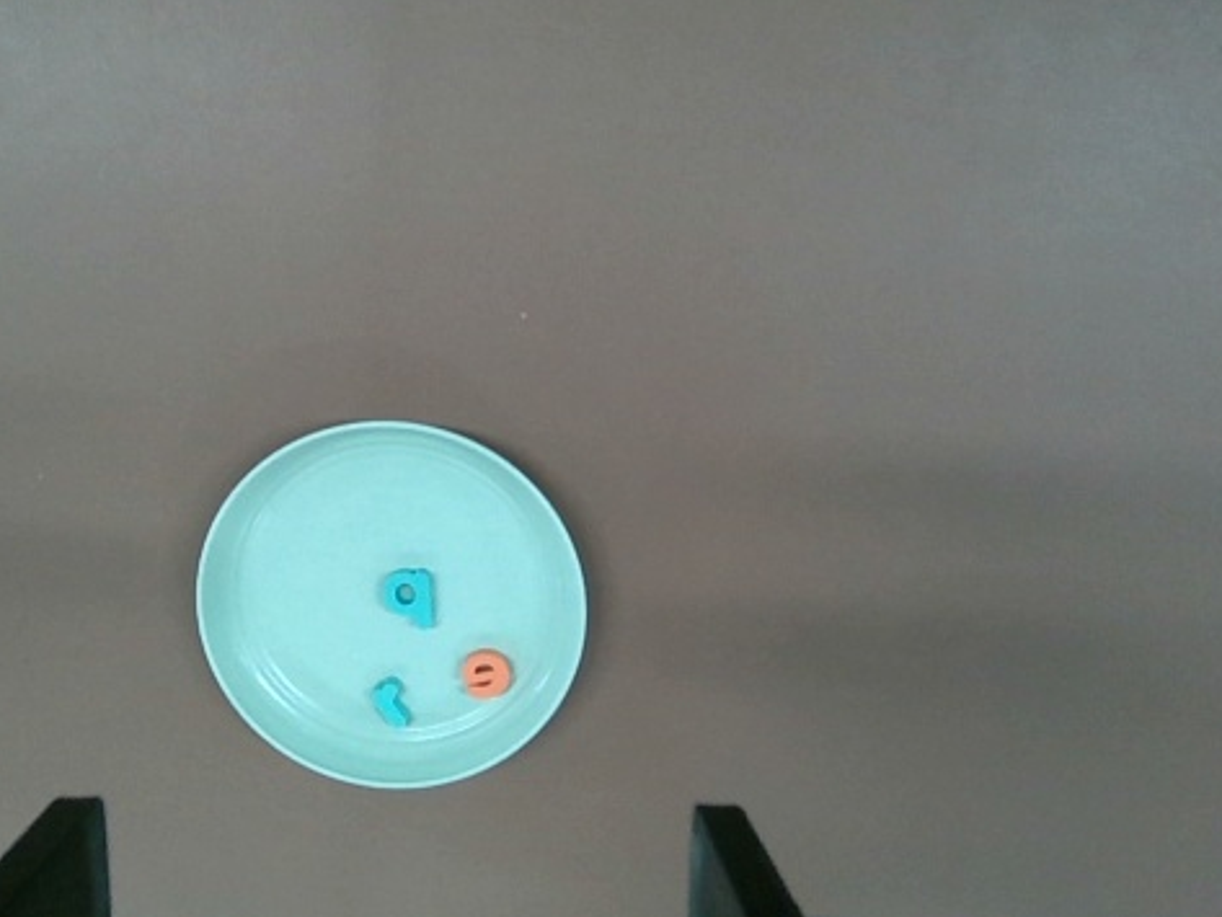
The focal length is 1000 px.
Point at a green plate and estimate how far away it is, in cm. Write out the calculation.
Position in the image: (244, 613)
Endpoints: (197, 605), (587, 605)
Size in the image = 587 - 197 = 390 px
Actual size ≈ 19.9 cm
Distance = focal length * actual size / size in the image = 1000 * 19.9 / 390 = 51.0 cm
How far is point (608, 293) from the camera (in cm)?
48.0
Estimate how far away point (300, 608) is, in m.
0.529
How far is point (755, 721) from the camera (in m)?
0.527
